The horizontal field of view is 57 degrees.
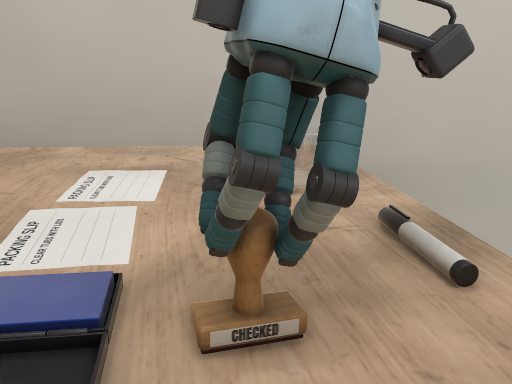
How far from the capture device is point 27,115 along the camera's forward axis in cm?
89.1

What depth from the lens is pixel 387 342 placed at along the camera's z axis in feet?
0.867

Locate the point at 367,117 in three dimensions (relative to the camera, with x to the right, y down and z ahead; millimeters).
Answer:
(235, -157, 998)

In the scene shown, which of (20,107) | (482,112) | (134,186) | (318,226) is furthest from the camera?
(482,112)

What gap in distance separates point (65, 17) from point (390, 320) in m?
0.813

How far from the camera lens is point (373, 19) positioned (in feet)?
0.689

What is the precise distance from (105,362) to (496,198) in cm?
107.0

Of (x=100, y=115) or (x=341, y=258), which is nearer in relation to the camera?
(x=341, y=258)

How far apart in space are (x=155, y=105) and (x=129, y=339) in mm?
717

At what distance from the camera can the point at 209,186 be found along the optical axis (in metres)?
0.260

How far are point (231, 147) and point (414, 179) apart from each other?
865 mm

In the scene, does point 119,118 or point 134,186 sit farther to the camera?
point 119,118

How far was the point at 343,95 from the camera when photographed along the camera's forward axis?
0.207 metres

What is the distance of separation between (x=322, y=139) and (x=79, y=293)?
175 millimetres

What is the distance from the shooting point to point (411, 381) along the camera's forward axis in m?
0.232

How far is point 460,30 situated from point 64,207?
1.321ft

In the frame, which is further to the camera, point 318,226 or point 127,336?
point 127,336

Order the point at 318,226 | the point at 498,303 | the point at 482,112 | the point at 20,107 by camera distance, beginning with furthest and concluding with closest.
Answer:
the point at 482,112 → the point at 20,107 → the point at 498,303 → the point at 318,226

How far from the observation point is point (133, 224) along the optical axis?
17.42 inches

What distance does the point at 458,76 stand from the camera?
39.58 inches

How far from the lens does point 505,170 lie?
108.4 centimetres

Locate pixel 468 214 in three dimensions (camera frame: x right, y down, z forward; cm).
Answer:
(49.3, 5.2, 110.0)

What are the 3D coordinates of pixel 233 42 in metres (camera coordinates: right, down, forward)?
(-0.011, -0.071, 0.225)
